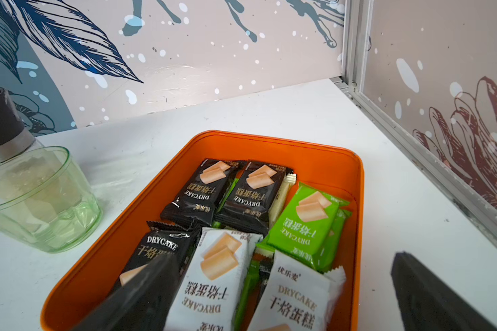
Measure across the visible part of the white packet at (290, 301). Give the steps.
Physical size ≈ 4.5 cm
Edge pixels: (263, 292), (330, 316)
Size in pixels = √((330 − 263)² + (316 − 292)²) = 71 px
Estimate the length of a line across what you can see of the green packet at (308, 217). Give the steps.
Physical size ≈ 6.1 cm
Edge pixels: (290, 255), (321, 191)
Size in pixels = √((321 − 290)² + (255 − 191)²) = 71 px
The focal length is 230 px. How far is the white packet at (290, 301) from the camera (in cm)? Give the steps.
Depth = focal length × physical size / size in pixels = 230 × 4.5 / 71 = 14.6 cm
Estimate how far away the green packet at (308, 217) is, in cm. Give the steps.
Depth = focal length × physical size / size in pixels = 230 × 6.1 / 71 = 19.8 cm
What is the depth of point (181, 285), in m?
0.17
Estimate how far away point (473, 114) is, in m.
0.28
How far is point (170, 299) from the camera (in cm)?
9.2
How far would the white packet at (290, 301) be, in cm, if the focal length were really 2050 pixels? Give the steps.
Depth = focal length × physical size / size in pixels = 2050 × 4.5 / 71 = 129.9 cm
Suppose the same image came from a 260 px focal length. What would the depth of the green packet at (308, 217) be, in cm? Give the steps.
Depth = focal length × physical size / size in pixels = 260 × 6.1 / 71 = 22.3 cm
